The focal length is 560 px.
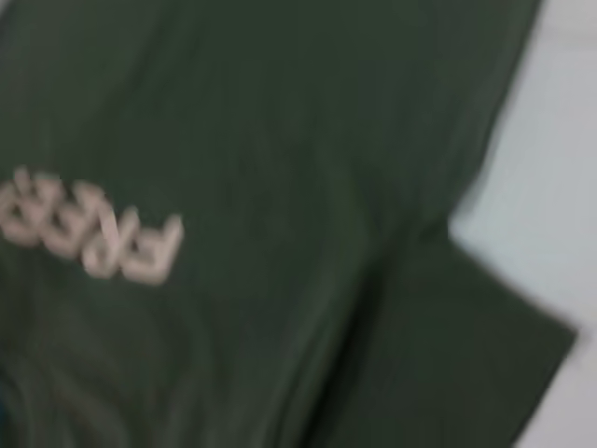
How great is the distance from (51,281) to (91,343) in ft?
0.222

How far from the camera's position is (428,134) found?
39.2 centimetres

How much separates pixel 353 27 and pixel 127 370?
12.38 inches

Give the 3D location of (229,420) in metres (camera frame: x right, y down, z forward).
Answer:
(-0.043, 0.112, 0.329)

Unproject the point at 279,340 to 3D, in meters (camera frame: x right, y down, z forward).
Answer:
(-0.015, 0.069, 0.344)

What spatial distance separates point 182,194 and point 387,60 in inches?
7.39

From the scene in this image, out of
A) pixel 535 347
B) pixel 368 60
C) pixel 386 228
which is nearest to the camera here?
pixel 535 347

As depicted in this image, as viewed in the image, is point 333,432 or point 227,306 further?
point 227,306

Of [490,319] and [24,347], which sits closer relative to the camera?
[490,319]

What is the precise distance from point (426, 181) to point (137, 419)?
0.235 meters

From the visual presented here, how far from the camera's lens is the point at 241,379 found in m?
0.339

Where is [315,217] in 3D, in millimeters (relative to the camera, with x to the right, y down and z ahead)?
(8, -6, 383)

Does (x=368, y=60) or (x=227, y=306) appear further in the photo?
(x=368, y=60)

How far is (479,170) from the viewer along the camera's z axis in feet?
1.206

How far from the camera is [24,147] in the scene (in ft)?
1.657

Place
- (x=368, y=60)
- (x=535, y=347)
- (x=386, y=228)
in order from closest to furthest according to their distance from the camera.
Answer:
1. (x=535, y=347)
2. (x=386, y=228)
3. (x=368, y=60)

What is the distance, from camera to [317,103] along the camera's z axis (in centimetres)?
43.5

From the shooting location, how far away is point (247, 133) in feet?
1.440

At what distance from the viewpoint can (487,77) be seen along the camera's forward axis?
0.403 m

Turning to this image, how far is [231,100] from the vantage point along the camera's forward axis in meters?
0.462

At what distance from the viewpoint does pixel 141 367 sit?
362 mm

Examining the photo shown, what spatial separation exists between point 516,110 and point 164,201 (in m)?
0.258

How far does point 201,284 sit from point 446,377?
169mm
